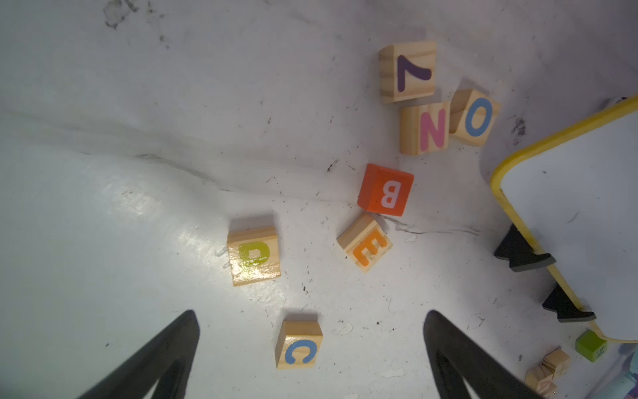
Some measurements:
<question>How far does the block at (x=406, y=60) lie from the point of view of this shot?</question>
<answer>13.1 cm</answer>
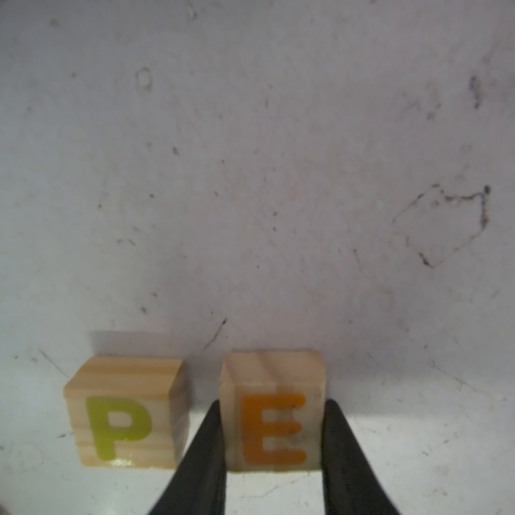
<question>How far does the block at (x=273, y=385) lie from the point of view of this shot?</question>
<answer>8.0 cm</answer>
